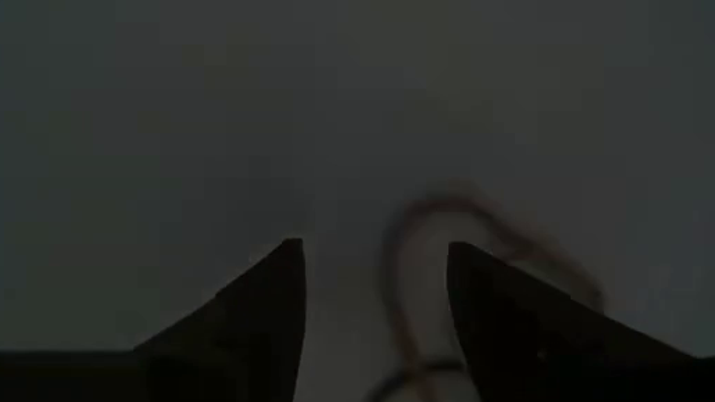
In camera coordinates, the spot at pixel (714,208) has a depth of 156 mm.
Of the two, the spot at pixel (221,340) and the spot at pixel (658,191), the one nearest the camera is the spot at pixel (221,340).
The spot at pixel (590,24) appears at a camera distance of 133 mm.
From where the picture was taken, the spot at pixel (150,104) is about 113 mm away.
Along the camera's viewing axis, the spot at pixel (59,104) is 109 mm out.
The camera sees the spot at pixel (274,114) at a depth of 120 mm.
